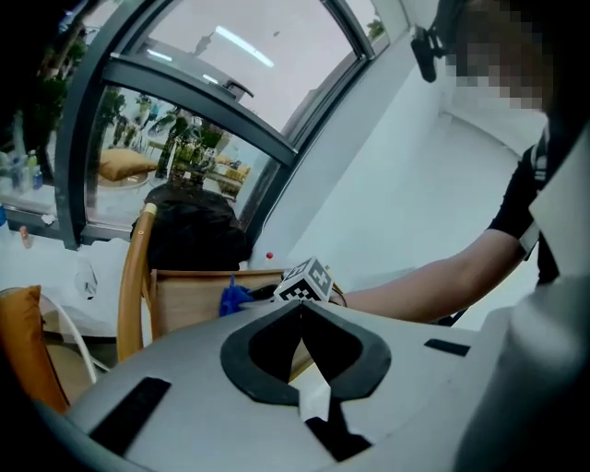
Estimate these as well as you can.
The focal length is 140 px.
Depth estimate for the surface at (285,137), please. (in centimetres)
55.2
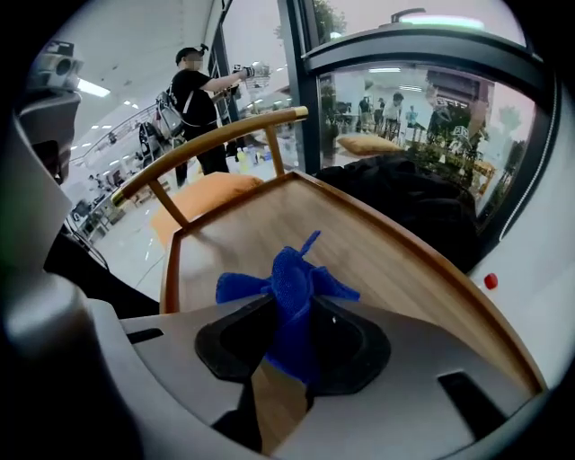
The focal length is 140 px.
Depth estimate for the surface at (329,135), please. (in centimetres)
69.7
